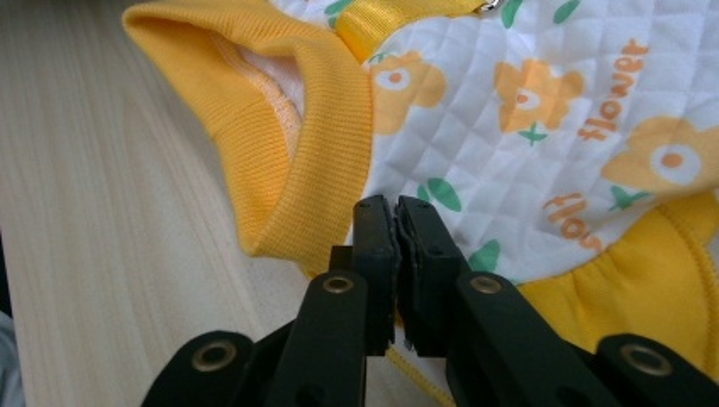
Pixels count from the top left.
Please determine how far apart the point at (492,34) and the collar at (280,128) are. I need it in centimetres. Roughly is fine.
I'd say 6 cm.
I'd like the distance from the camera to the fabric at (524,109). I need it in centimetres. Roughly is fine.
It's about 10 cm away.
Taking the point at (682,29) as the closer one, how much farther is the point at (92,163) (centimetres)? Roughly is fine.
About 7 cm.
